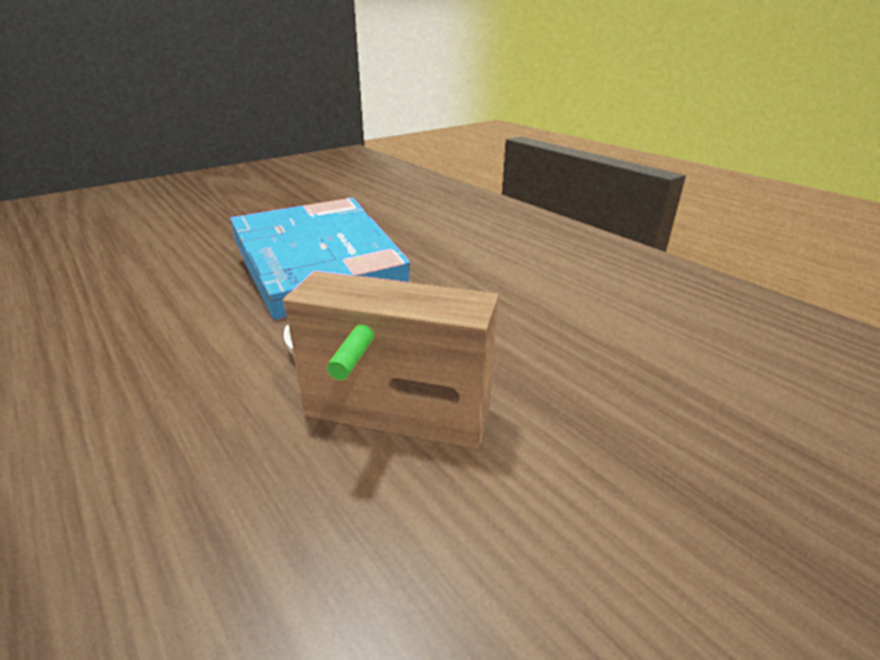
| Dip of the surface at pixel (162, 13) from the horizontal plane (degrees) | 90 degrees |
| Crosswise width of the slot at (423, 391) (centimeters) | 1.3 centimeters |
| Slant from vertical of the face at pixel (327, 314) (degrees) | 1 degree |
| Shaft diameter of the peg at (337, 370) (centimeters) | 1.1 centimeters |
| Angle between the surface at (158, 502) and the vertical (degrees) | 90 degrees |
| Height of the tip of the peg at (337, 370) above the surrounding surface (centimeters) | 3.2 centimeters |
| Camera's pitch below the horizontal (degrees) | 32 degrees |
